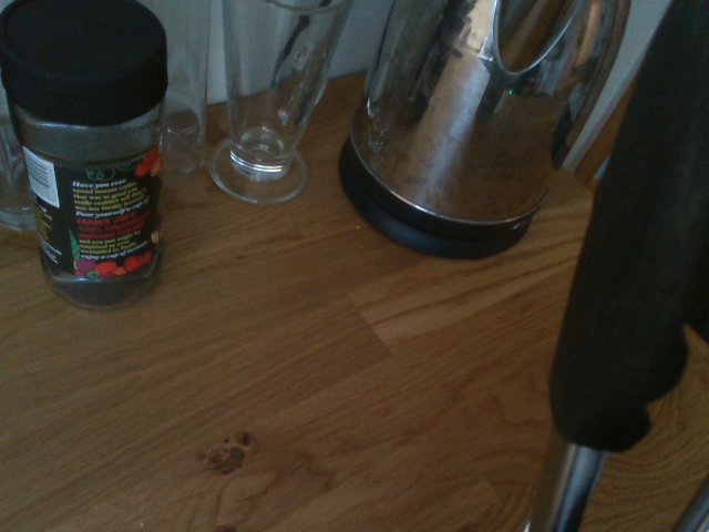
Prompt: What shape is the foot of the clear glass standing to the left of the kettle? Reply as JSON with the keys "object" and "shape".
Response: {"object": "foot of the clear glass", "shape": "round"}

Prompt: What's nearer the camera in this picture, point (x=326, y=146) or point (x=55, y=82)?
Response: Going with point (x=55, y=82).

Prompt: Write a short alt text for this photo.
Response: A wooden countertop with a lidded jar, clear glassware and a shiny kettle, and a dark handle in the foreground.

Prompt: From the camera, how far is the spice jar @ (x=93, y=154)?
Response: That's 30 centimeters.

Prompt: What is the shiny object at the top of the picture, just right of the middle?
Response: It is a polished metal kettle with a black base.

